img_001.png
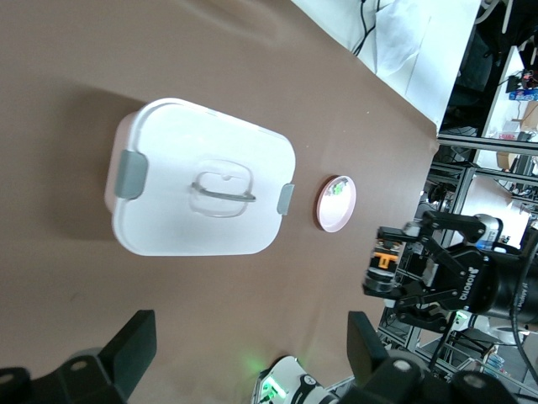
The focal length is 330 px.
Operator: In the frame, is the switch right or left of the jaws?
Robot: Right.
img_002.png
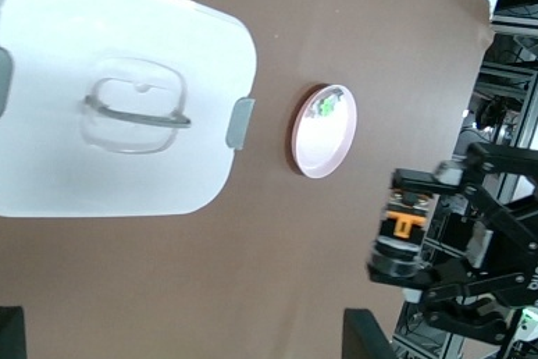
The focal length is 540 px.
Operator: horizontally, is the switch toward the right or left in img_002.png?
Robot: Right.
